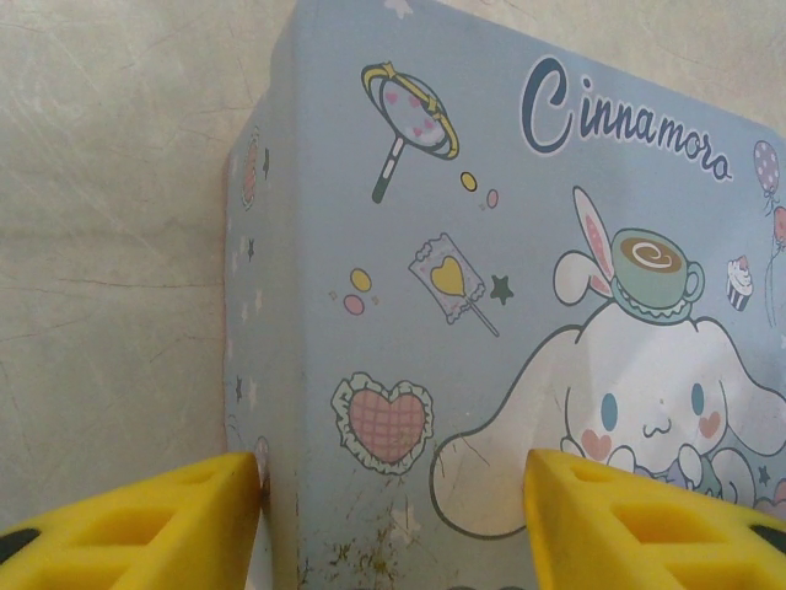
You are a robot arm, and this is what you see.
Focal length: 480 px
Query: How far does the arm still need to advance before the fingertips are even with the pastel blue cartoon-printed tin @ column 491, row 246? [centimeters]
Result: About 1.9 centimeters.
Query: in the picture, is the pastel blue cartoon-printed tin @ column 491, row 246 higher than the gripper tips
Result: Yes.
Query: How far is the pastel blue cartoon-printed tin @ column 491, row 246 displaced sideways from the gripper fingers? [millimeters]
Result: Right 19 millimeters.
